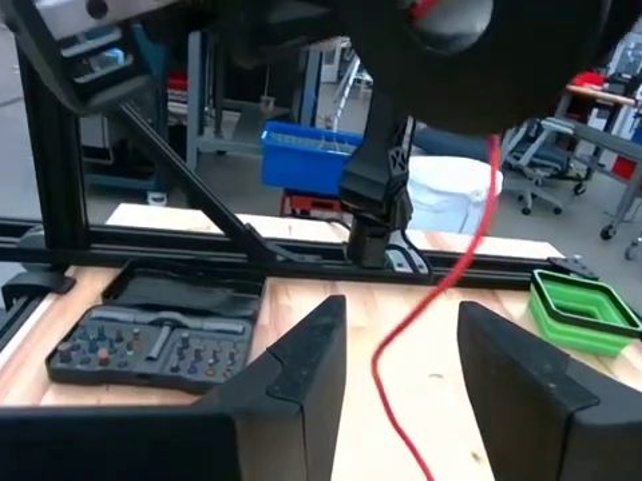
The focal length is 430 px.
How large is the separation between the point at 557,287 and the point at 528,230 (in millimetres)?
2635

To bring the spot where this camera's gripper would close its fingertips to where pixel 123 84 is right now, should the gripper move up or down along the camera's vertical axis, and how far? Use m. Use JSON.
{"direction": "up", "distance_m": 0.072}

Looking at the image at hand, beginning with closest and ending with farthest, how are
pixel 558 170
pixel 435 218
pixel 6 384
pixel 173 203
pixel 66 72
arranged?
pixel 66 72
pixel 6 384
pixel 435 218
pixel 173 203
pixel 558 170

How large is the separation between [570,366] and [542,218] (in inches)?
139.39

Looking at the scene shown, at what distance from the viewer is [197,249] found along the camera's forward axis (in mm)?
580

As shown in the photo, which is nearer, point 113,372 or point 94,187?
point 113,372

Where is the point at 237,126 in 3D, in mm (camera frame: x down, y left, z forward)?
(-698, 501, 2710)

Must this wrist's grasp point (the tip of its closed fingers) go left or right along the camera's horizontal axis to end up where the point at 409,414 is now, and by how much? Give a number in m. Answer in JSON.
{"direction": "right", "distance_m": 0.059}

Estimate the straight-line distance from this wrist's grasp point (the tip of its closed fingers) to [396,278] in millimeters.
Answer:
481

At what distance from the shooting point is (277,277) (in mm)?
561

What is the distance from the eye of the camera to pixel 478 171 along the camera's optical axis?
1775mm

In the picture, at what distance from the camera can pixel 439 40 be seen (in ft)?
0.315

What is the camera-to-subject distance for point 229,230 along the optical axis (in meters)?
0.533

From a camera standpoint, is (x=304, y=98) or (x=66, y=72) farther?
(x=304, y=98)

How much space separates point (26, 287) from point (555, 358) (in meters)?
0.530

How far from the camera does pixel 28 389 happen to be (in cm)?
36.7

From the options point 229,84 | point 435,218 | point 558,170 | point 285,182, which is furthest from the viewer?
point 558,170

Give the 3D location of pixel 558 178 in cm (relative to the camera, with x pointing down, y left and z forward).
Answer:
(-54.4, -207.1, 357.8)

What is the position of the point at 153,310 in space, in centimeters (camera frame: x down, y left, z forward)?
(7.0, 16.4, 44.6)

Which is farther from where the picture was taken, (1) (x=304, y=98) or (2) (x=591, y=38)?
(1) (x=304, y=98)

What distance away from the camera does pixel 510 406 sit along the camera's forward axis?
0.241 ft

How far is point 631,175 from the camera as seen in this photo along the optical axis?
290.5cm

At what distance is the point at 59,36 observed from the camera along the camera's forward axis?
0.136 m

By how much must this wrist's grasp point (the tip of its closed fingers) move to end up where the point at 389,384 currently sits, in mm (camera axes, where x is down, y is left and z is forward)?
(121, -46, 309)

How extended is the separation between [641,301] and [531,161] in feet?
4.757

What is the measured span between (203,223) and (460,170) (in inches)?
53.53

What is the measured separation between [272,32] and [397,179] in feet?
1.283
